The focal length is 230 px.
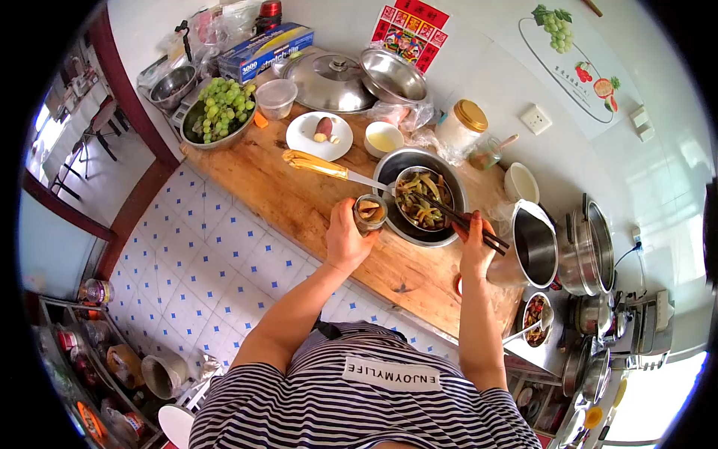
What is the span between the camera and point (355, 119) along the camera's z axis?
0.612 m

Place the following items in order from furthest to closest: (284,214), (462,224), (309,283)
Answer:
(284,214) → (462,224) → (309,283)

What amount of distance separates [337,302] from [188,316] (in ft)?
3.264

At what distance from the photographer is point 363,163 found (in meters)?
0.585

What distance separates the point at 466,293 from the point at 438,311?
0.190 metres

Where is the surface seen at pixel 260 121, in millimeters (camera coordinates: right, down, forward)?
(-308, -314, 529)

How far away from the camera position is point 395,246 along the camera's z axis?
554 millimetres

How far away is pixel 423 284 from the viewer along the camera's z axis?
0.549 m

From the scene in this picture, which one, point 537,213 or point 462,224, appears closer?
point 462,224

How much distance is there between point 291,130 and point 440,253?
1.661 ft

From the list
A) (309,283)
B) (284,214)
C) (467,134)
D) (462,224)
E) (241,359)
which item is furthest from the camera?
(467,134)

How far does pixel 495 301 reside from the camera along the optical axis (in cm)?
60.7

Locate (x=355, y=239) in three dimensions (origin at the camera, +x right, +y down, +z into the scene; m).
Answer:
(-0.027, 0.009, 0.404)

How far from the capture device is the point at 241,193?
48.6 cm

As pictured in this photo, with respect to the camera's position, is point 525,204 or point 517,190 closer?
point 525,204

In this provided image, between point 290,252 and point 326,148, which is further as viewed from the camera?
point 290,252

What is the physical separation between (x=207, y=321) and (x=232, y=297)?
247mm

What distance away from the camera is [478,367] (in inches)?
12.09

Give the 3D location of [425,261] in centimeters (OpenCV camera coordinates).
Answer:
(13.8, 6.8, 56.2)

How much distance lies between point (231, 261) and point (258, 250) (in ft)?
0.632

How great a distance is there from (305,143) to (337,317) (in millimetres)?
1006

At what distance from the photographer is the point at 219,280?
1.150 m

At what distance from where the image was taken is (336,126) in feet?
1.914
